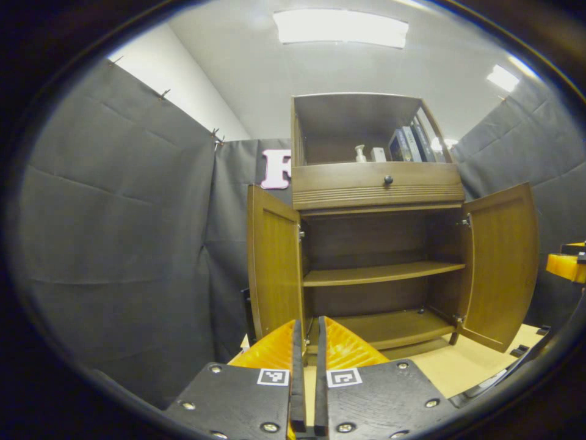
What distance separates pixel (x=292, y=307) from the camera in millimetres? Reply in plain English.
180 mm.
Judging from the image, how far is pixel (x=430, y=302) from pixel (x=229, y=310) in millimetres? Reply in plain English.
Close to 429 mm.
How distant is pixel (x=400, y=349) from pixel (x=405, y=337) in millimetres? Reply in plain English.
approx 33 mm
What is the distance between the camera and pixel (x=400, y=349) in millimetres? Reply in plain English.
It's about 199 mm away.
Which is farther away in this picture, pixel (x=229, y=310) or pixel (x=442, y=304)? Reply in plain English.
Pixel (x=229, y=310) lies farther out.
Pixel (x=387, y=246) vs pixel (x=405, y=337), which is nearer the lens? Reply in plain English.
That's pixel (x=405, y=337).
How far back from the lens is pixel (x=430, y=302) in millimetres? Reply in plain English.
Roughly 273 mm from the viewpoint.
